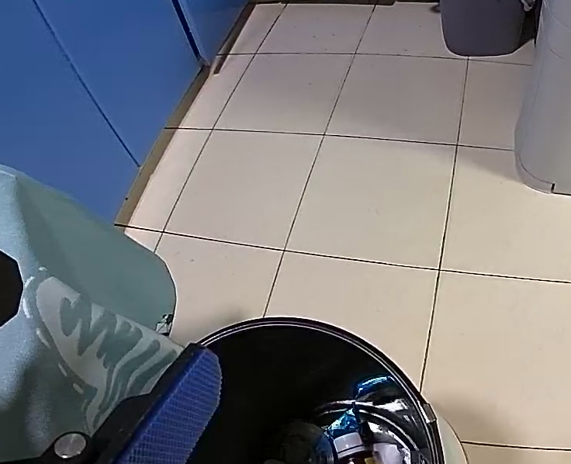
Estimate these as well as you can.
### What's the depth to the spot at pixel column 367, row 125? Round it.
41 in.

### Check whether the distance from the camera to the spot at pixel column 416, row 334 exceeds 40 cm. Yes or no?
Yes.

